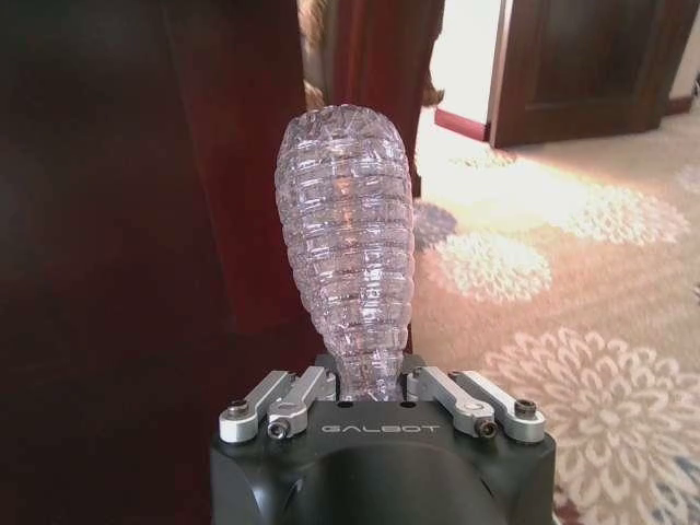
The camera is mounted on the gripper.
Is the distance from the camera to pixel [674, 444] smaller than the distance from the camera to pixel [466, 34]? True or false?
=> true
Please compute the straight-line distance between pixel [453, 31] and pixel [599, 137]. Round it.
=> 84 centimetres
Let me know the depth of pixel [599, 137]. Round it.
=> 194 centimetres
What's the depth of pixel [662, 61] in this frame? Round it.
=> 183 centimetres
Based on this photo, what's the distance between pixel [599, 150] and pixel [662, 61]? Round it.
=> 48 centimetres
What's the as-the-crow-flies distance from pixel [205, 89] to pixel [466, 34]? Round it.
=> 168 centimetres
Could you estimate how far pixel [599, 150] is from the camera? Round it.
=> 181 centimetres
